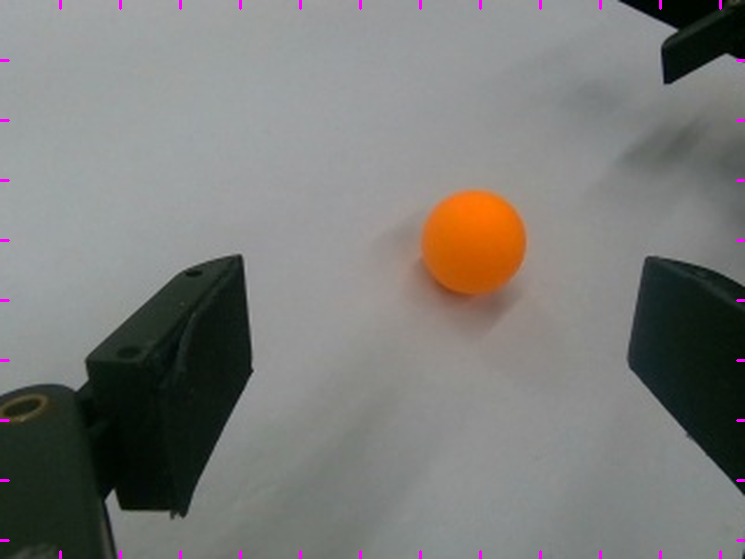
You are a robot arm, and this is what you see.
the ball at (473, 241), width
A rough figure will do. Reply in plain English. The true width of the ball at (473, 241) is 4cm.
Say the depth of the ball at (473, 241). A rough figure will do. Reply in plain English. The estimated depth of the ball at (473, 241) from the camera is 18cm.
